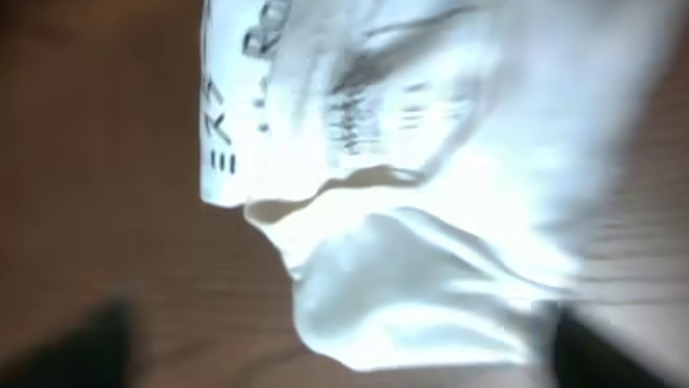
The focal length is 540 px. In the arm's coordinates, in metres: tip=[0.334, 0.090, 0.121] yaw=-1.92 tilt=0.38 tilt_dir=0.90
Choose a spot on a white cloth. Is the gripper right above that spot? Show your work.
White cloth: pixel (428, 104)
Going straight down, the gripper lands at: (438, 175)
Offset right in the picture ≈ -0.005 m
Offset up in the picture ≈ 0.022 m
Picture right, in the arm's axes = (cos(yaw), sin(yaw)) = (cos(-1.92), sin(-1.92)) = (-0.342, -0.940)
Picture up, in the arm's axes = (-sin(yaw), cos(yaw)) = (0.940, -0.342)
Move = offset right · picture right + offset up · picture up = -0.005 · (-0.342, -0.940) + 0.022 · (0.940, -0.342) = (0.022, -0.003) m
Goal = tip + move = (0.334, 0.090) + (0.022, -0.003) = (0.356, 0.087) m
Distance to move = √(0.022² + (-0.003)²) = 0.022 m
Lined up (within 0.02 m)? 0.022 ≥ 0.02, so no
